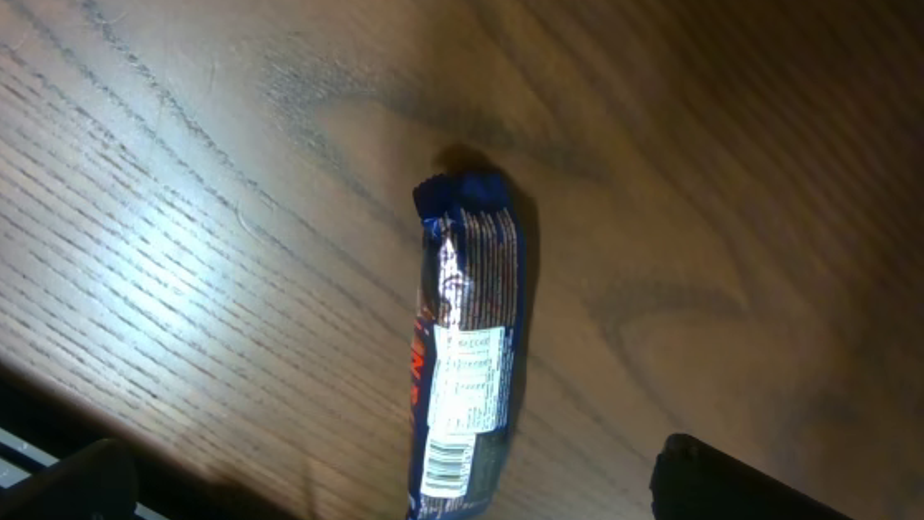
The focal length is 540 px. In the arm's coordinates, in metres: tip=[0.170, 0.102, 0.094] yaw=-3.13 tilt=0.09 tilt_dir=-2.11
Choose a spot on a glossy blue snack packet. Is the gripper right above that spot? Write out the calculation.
Glossy blue snack packet: at (469, 302)
Where the gripper would land: (377, 271)
Error right in the picture ~ 0.029 m
Error up in the picture ~ 0.000 m
Picture right, in the arm's axes = (cos(yaw), sin(yaw)) = (cos(-3.13), sin(-3.13)) = (-1.000, -0.012)
Picture up, in the arm's axes = (-sin(yaw), cos(yaw)) = (0.012, -1.000)
Move = error right * picture right + error up * picture up = 0.029 * (-1.000, -0.012) + 0.000 * (0.012, -1.000) = (-0.029, 0.000) m
Target = tip + move = (0.170, 0.102) + (-0.029, 0.000) = (0.141, 0.102) m
Length of the move = sqrt((-0.029)**2 + 0.000**2) = 0.029 m
Lined up (within 0.02 m)? 0.029 >= 0.02, so no
